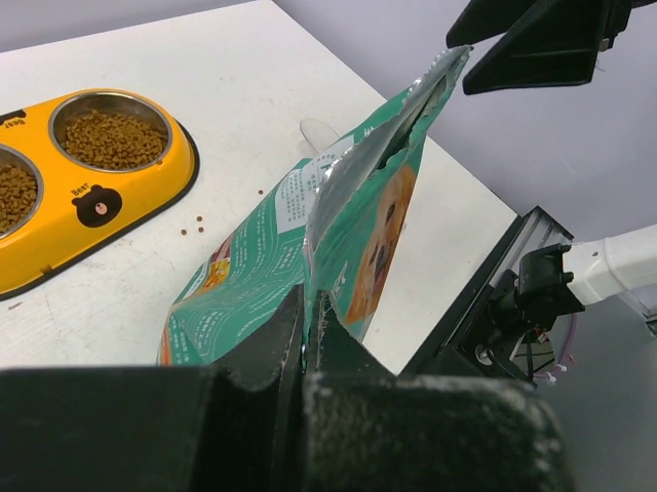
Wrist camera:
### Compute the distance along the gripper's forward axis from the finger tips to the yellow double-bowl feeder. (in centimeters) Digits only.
23.4

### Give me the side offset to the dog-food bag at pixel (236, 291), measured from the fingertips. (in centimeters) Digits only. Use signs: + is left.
+5.7

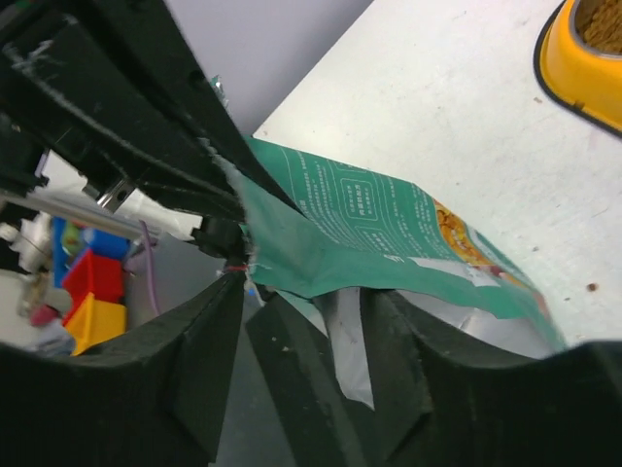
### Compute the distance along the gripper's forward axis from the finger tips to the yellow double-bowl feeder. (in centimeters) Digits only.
30.7

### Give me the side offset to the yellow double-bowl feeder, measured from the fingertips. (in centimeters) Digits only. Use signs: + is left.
-29.2

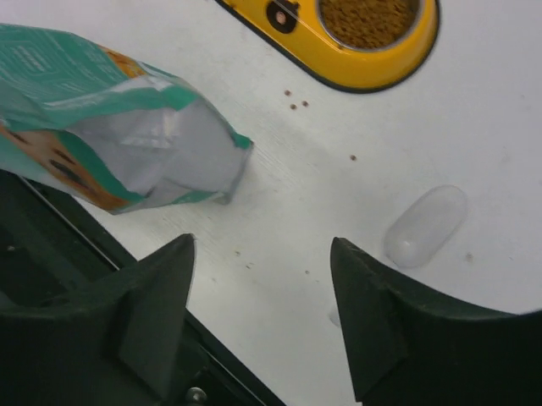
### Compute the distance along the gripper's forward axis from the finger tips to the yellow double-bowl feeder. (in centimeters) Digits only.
37.9

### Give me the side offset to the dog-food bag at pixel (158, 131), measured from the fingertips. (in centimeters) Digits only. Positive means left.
+6.9

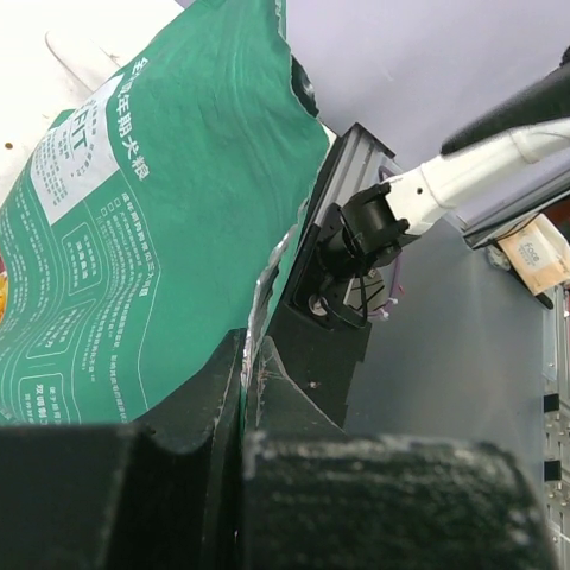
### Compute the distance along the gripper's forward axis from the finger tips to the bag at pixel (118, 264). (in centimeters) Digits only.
4.1

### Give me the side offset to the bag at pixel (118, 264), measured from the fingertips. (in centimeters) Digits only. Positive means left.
+5.4

